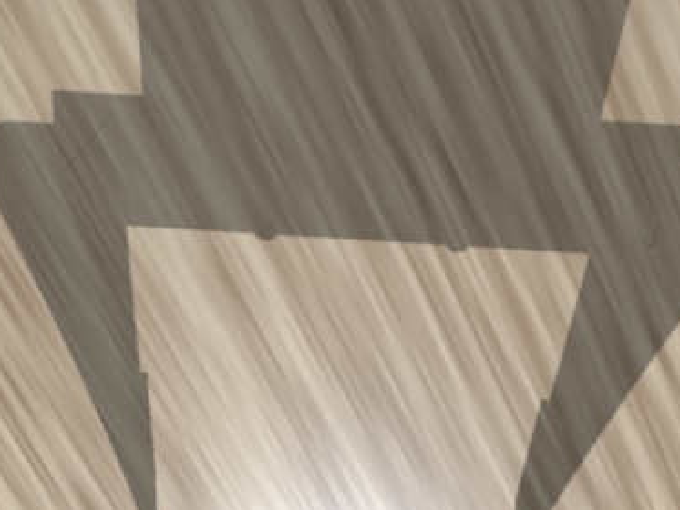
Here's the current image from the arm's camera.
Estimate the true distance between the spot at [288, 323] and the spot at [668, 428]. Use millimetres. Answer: Around 88 millimeters.
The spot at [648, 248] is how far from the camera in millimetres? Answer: 154 millimeters or so.
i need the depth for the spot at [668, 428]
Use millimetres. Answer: Approximately 160 millimeters.
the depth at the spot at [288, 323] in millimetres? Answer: 160 millimeters, roughly.
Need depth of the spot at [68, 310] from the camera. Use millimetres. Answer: I'd say 161 millimeters.
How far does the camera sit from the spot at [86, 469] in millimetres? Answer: Depth: 167 millimeters.
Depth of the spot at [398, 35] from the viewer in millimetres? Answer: Somewhere near 150 millimeters.
